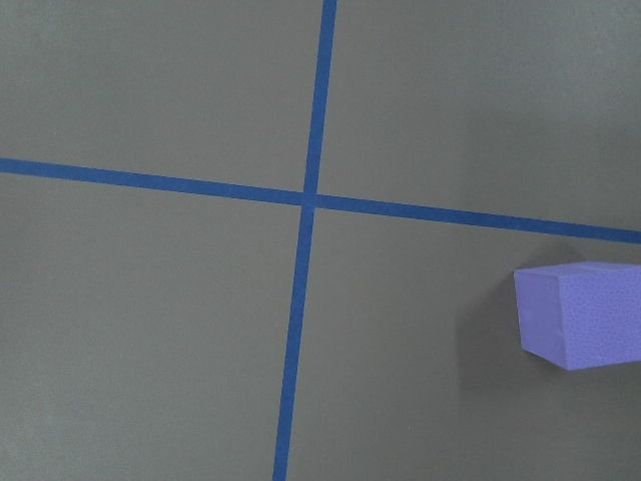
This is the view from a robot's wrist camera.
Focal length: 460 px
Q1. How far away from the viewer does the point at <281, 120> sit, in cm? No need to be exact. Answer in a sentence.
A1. The camera depth at the point at <281, 120> is 34 cm.

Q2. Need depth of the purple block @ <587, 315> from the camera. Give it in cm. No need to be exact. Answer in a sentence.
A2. The purple block @ <587, 315> has a depth from the camera of 29 cm.

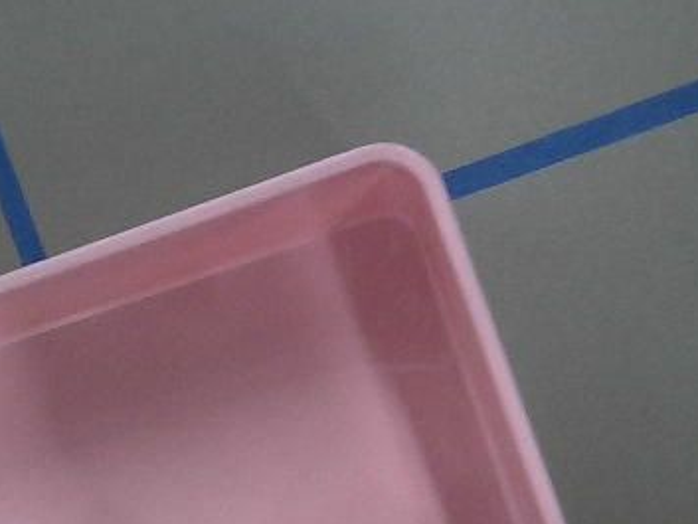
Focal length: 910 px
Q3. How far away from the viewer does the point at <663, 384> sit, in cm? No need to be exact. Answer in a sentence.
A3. The camera depth at the point at <663, 384> is 31 cm.

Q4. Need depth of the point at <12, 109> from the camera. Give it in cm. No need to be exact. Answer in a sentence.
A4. The point at <12, 109> has a depth from the camera of 33 cm.

